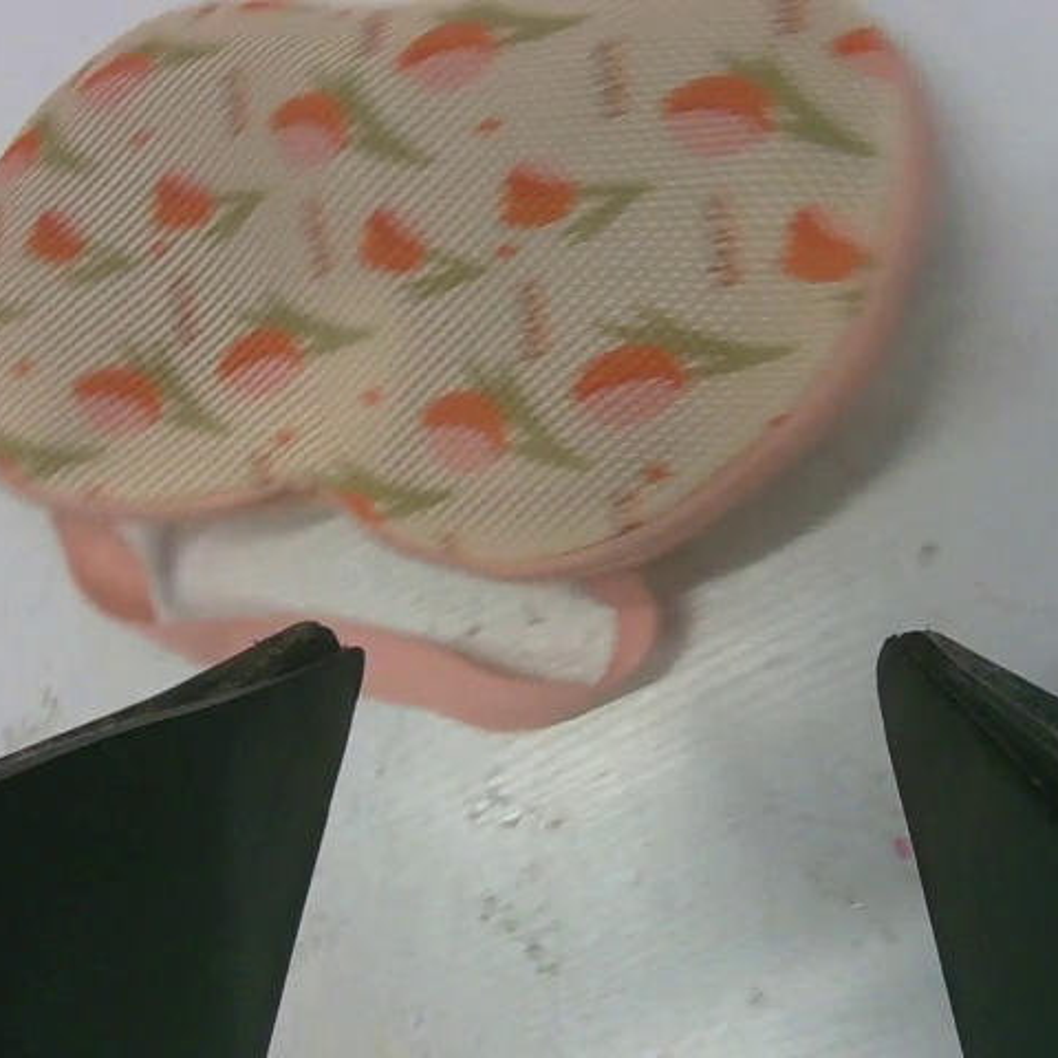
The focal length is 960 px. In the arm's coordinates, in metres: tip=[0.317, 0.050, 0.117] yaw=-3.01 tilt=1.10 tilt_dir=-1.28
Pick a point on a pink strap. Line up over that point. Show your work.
Pink strap: at (422, 673)
Spot straight below the gripper: (743, 678)
Gap right in the image ≈ -0.094 m
Gap up in the image ≈ 0.002 m
Image right, in the arm's axes = (cos(yaw), sin(yaw)) = (cos(-3.01), sin(-3.01)) = (-0.991, -0.131)
Image up, in the arm's axes = (-sin(yaw), cos(yaw)) = (0.131, -0.991)
Move = gap right · image right + gap up · image up = -0.094 · (-0.991, -0.131) + 0.002 · (0.131, -0.991) = (0.093, 0.010) m
New position = tip + move = (0.317, 0.050) + (0.093, 0.010) = (0.410, 0.060) m
Distance to move = √(0.093² + 0.010²) = 0.094 m
Lined up already (within 0.02 m)? 0.094 ≥ 0.02, so no
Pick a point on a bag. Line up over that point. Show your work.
Bag: at (448, 270)
Spot straight below the gripper: (743, 678)
Gap right in the image ≈ -0.072 m
Gap up in the image ≈ 0.109 m
Image right, in the arm's axes = (cos(yaw), sin(yaw)) = (cos(-3.01), sin(-3.01)) = (-0.991, -0.131)
Image up, in the arm's axes = (-sin(yaw), cos(yaw)) = (0.131, -0.991)
Move = gap right · image right + gap up · image up = -0.072 · (-0.991, -0.131) + 0.109 · (0.131, -0.991) = (0.086, -0.099) m
New position = tip + move = (0.317, 0.050) + (0.086, -0.099) = (0.403, -0.049) m
Distance to move = √(0.086² + (-0.099)²) = 0.131 m
Lined up already (within 0.02 m)? 0.131 ≥ 0.02, so no
